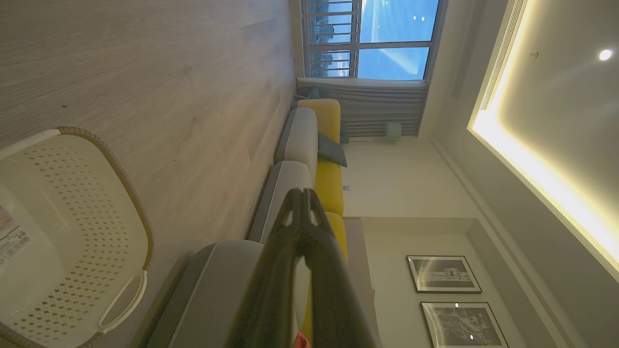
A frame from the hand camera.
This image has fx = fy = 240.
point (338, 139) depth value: 347 centimetres
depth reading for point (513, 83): 292 centimetres
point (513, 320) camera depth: 217 centimetres
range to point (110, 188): 41 centimetres
